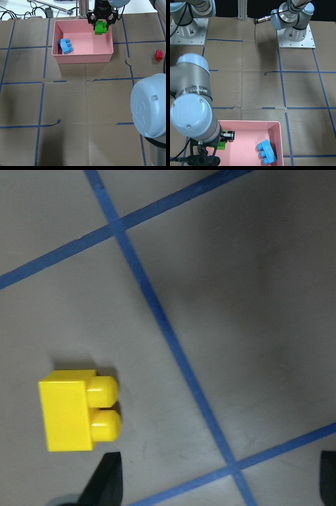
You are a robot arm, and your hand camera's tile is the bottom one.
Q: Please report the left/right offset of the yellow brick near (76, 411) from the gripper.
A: 11.0cm left
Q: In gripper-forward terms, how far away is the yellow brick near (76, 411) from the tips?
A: approximately 10.0cm
